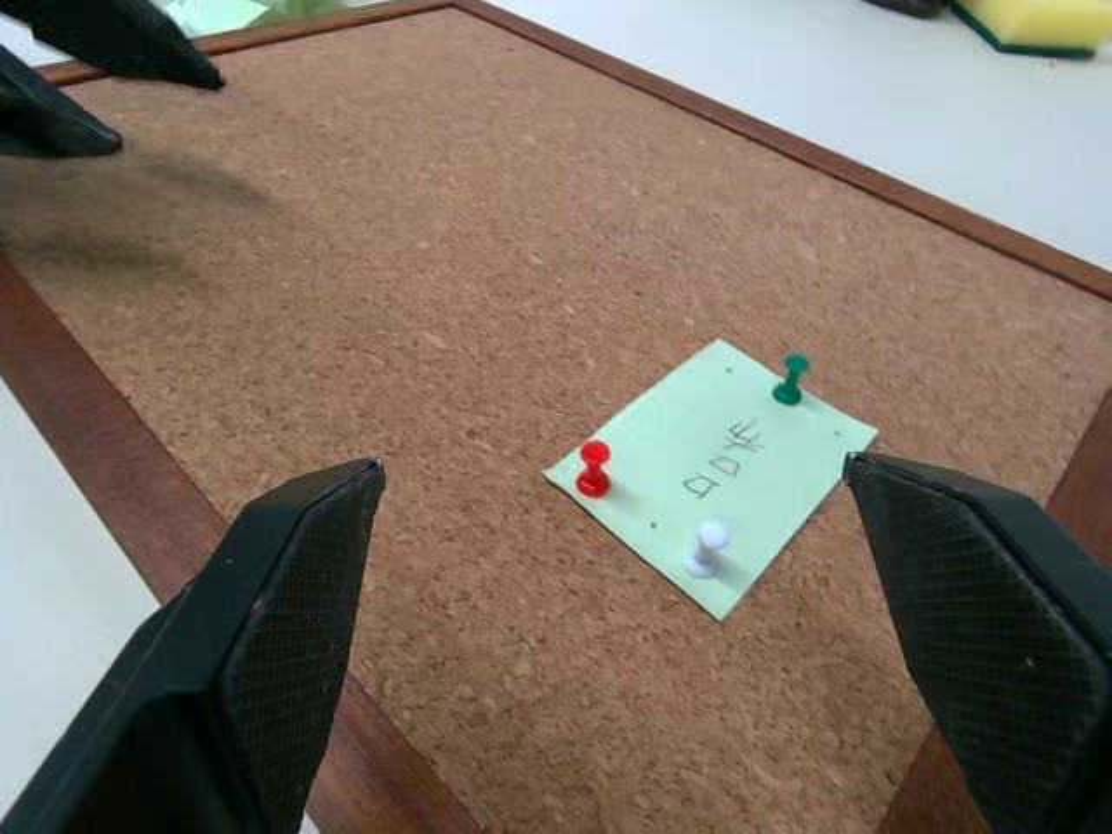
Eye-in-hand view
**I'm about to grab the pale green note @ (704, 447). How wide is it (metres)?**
0.051 metres

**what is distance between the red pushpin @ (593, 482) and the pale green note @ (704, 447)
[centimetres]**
3.2 centimetres

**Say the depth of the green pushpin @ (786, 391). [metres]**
0.182 metres

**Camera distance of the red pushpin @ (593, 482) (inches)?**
6.2 inches

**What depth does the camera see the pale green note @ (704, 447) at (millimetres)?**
170 millimetres

